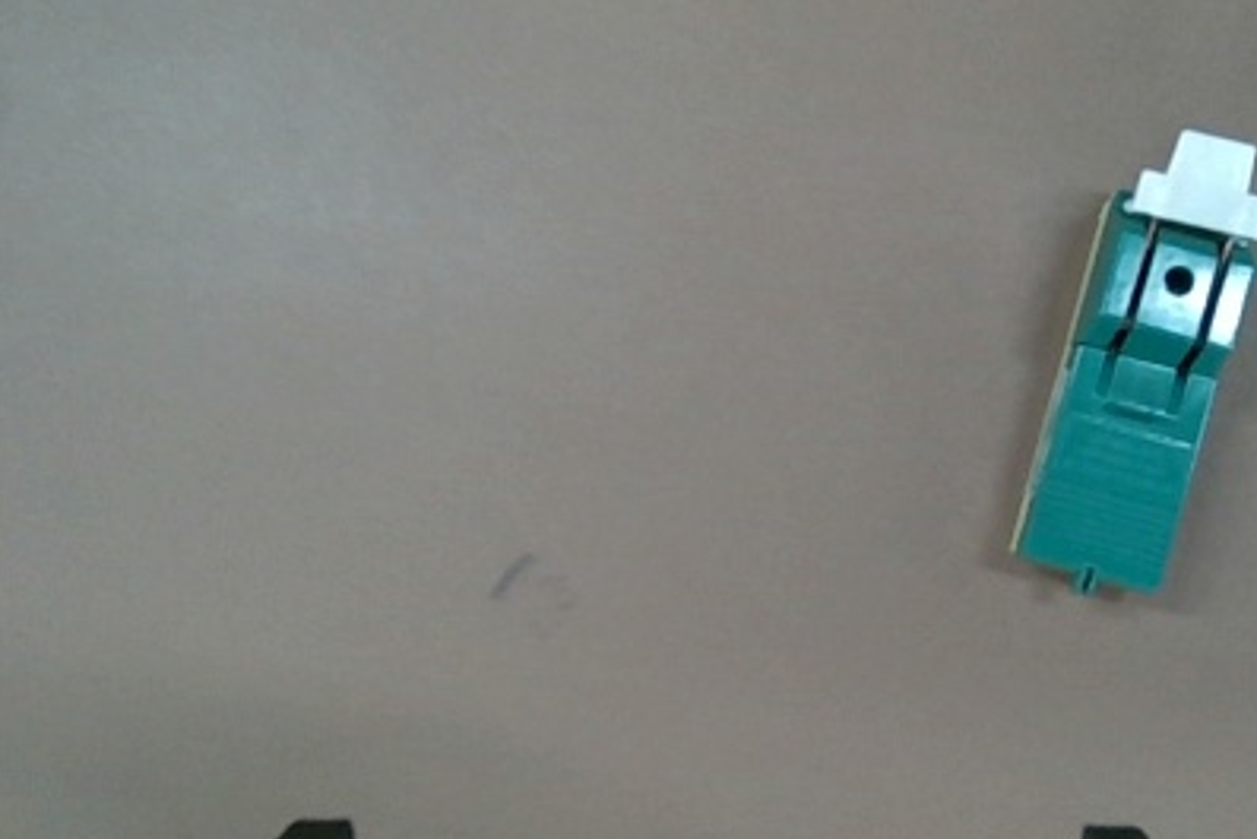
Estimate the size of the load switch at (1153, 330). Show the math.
True size ~ 13.9 cm
Endpoints: (1083, 586), (1208, 135)
Size in the image = sqrt((1208 - 1083)**2 + (586 - 135)**2) = 468 px
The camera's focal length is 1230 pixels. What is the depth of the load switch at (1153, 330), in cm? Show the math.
Distance = focal length * true size / size in the image = 1230 * 13.9 / 468 = 36.5 cm
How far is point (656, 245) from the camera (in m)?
0.417
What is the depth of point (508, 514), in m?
0.414
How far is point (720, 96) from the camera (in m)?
0.419
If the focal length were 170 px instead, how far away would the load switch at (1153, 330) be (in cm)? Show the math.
Distance = focal length * true size / size in the image = 170 * 13.9 / 468 = 5.0 cm
